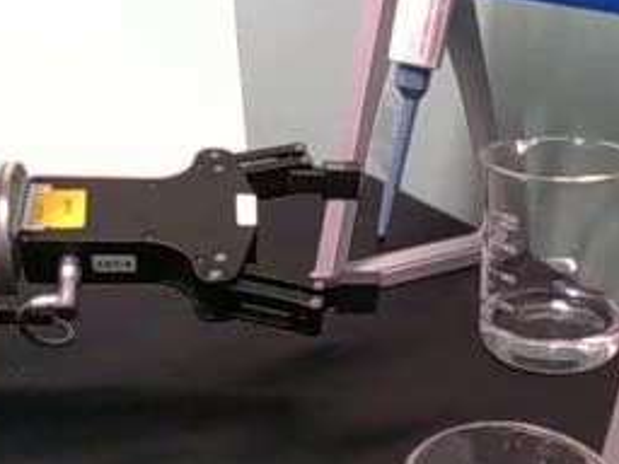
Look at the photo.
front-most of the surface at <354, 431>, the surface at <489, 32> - the surface at <354, 431>
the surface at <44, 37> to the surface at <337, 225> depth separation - 41.3 cm
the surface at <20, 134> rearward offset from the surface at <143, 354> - 47.1 cm
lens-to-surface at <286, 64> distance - 100.4 cm
